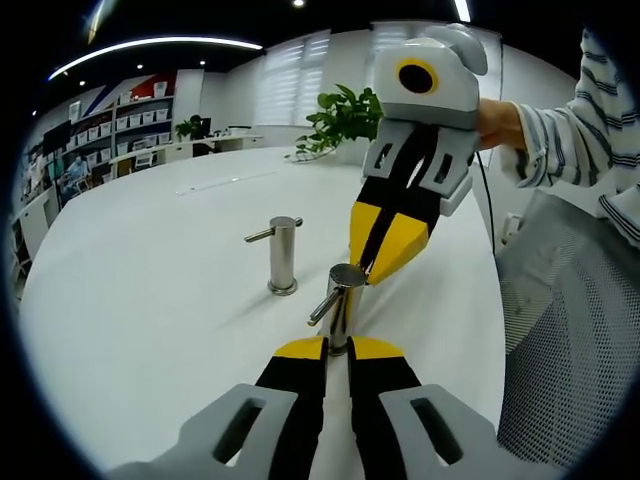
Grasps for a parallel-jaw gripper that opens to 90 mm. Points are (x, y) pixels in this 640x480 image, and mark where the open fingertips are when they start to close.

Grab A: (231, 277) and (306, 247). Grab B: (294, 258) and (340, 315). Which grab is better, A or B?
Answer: A

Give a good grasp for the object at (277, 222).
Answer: [[230, 267], [307, 251]]

